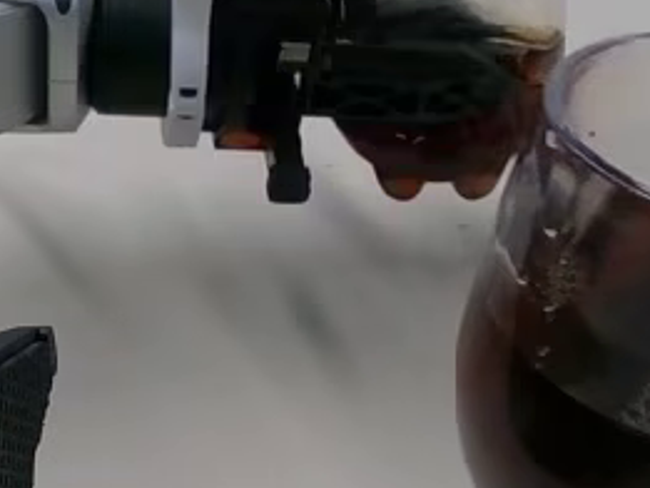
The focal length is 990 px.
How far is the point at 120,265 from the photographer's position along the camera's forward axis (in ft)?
1.182

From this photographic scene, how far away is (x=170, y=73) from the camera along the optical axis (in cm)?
29.5

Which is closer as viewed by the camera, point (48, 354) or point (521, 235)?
point (48, 354)

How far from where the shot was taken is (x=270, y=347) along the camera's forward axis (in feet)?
1.088

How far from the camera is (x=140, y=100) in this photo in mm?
304

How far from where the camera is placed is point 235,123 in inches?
12.24

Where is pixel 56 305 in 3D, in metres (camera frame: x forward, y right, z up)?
(0.340, -0.093, -0.022)

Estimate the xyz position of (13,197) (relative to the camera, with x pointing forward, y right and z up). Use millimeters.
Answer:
(390, -124, 18)

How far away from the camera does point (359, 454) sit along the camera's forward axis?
0.980ft

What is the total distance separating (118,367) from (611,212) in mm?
203

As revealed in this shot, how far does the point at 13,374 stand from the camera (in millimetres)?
89

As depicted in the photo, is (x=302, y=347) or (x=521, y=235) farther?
(x=302, y=347)

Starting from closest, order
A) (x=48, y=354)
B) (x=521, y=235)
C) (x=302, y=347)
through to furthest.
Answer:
1. (x=48, y=354)
2. (x=521, y=235)
3. (x=302, y=347)

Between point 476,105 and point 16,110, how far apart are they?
0.145m

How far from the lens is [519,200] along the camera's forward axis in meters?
0.178

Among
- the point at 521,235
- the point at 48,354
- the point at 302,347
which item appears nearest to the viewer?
the point at 48,354

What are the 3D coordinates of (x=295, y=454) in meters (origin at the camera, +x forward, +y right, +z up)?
(0.297, -0.009, -0.064)

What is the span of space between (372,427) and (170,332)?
0.253 ft

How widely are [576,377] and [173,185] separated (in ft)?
0.871

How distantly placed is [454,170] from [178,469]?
0.455 ft

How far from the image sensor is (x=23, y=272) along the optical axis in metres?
0.354

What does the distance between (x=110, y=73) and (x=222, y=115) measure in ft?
0.121

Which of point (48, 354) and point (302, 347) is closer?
point (48, 354)
